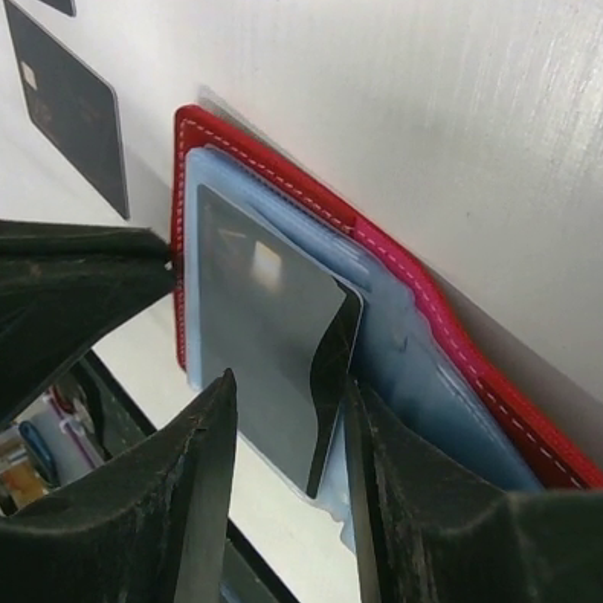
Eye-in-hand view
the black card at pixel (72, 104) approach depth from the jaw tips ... 11.9 cm
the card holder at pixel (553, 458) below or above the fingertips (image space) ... below
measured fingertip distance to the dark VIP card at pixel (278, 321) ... 1.7 cm
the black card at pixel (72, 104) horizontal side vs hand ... left
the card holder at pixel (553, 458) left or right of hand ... right
